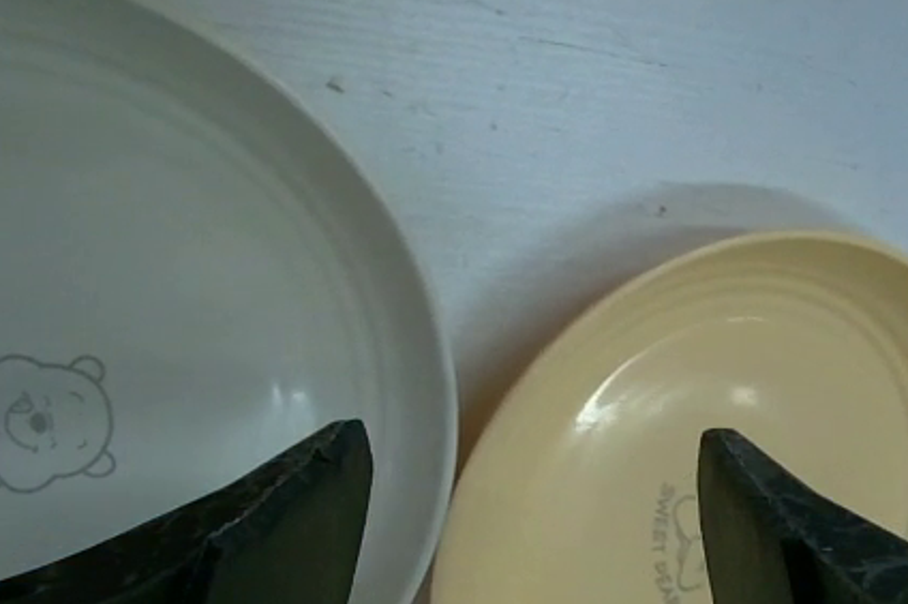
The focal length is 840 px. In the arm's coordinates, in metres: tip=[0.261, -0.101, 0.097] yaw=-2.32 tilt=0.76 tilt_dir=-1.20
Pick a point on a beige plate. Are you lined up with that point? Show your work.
Beige plate: at (816, 343)
Where the gripper would land if lowered vertically: (441, 368)
Offset right in the picture ≈ 0.124 m
Offset up in the picture ≈ -0.006 m (measured in the arm's xy plane; from this camera angle, the point appears above the landing spot)
Picture right, in the arm's axes = (cos(yaw), sin(yaw)) = (cos(-2.32), sin(-2.32)) = (-0.681, -0.732)
Picture up, in the arm's axes = (-sin(yaw), cos(yaw)) = (0.732, -0.681)
Move = offset right × picture right + offset up × picture up = 0.124 × (-0.681, -0.732) + (-0.006) × (0.732, -0.681) = (-0.089, -0.087) m
Target = tip + move = (0.261, -0.101) + (-0.089, -0.087) = (0.172, -0.188) m
Length of the move = √((-0.089)² + (-0.087)²) = 0.124 m
Lined up (within 0.02 m)? 0.124 ≥ 0.02, so no
